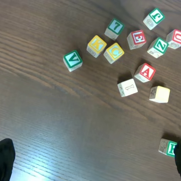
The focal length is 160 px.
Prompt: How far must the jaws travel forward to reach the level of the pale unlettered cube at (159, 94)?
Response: ~0.240 m

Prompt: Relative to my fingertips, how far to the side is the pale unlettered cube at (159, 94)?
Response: 0.144 m right

